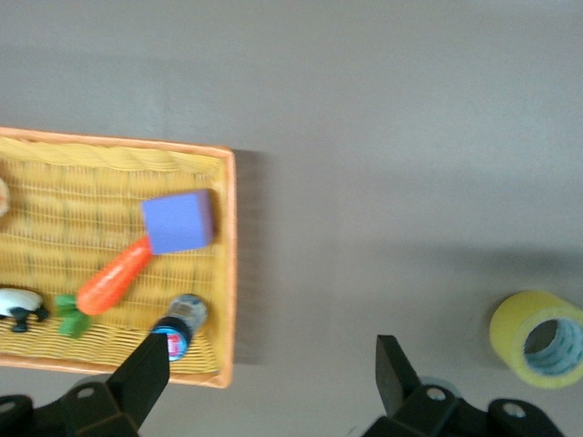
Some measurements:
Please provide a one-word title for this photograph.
Basket

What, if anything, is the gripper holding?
The gripper is not holding anything.

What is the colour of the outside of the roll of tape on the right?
Pale yellow

closest to cam between the purple block located at 178,221 and point 405,190? Tell me briefly.
It's the purple block located at 178,221.

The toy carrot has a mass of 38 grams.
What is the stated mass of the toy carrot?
38 grams

